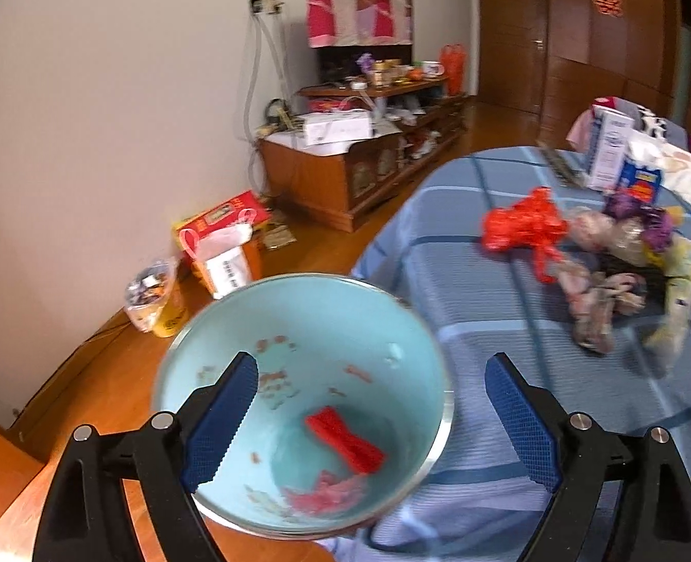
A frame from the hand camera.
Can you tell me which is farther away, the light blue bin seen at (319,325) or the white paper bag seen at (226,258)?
The white paper bag.
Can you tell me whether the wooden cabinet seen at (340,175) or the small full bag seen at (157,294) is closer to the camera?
The small full bag.
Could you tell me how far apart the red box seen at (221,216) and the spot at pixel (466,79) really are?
354.1 cm.
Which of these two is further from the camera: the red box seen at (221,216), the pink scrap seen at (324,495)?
The red box.
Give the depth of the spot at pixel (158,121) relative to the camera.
92.0 cm.
